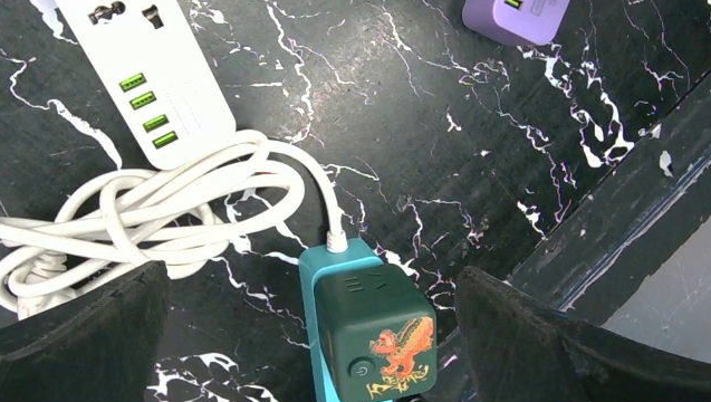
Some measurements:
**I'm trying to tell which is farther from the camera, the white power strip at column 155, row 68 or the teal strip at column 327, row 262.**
teal strip

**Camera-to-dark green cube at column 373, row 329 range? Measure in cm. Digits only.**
24.5

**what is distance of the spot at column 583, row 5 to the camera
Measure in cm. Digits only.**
34.0

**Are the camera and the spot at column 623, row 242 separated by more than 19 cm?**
yes

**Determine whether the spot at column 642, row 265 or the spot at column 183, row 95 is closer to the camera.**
spot at column 183, row 95

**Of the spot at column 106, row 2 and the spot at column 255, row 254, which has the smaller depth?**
spot at column 106, row 2

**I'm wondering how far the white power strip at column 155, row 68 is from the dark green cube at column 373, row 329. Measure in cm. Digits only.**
16.8

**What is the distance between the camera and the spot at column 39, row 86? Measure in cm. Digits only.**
23.6

